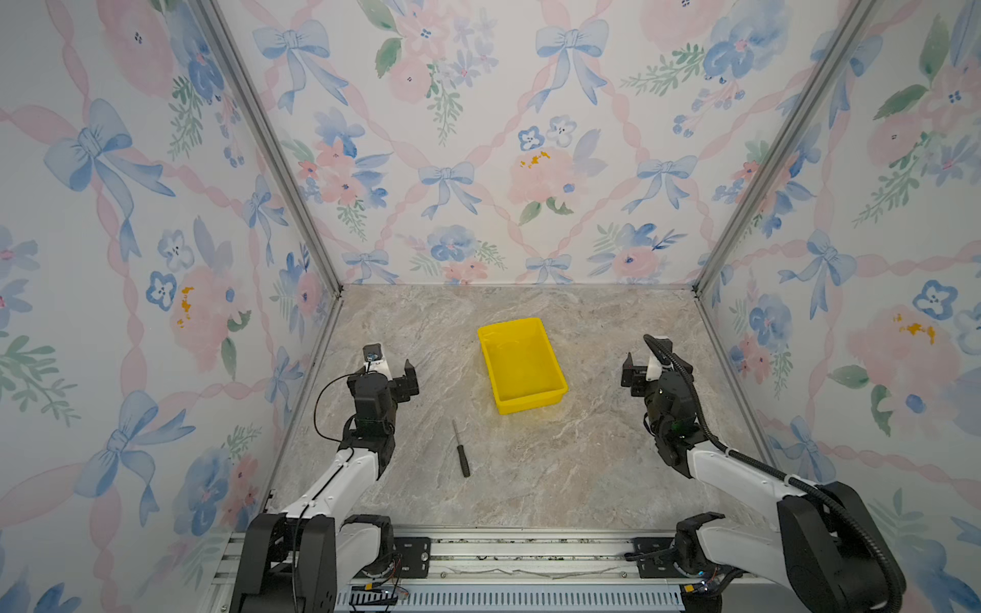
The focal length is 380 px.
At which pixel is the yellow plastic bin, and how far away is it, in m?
(530, 377), 1.001 m
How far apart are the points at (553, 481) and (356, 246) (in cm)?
85.7
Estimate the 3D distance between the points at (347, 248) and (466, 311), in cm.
40.6
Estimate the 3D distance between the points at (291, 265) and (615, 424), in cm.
93.5
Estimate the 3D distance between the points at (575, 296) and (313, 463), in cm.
85.0
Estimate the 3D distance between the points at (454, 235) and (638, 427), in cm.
72.0
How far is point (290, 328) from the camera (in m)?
1.014
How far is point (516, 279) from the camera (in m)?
1.246
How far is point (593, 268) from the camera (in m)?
1.217
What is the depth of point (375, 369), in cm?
74.4
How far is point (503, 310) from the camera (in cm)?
116.8
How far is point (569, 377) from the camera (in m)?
1.019
